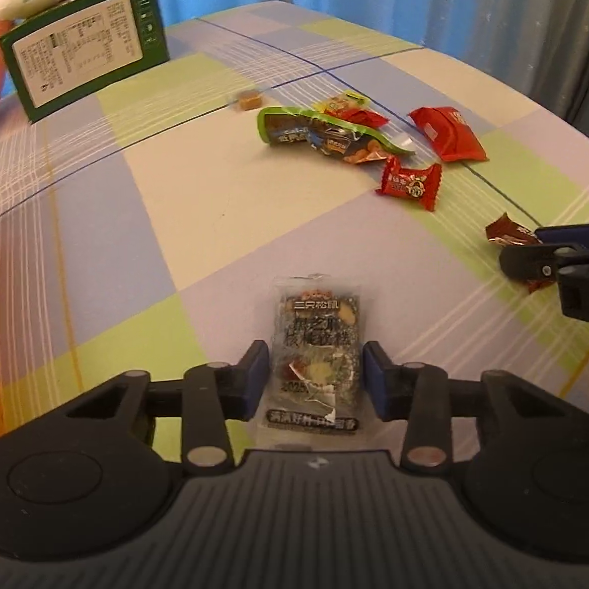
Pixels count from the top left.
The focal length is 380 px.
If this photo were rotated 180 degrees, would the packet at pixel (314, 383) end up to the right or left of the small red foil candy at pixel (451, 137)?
right
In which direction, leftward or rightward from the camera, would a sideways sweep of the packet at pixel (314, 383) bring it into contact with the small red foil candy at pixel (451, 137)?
rightward
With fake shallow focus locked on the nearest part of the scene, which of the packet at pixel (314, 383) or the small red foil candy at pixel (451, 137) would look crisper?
the packet
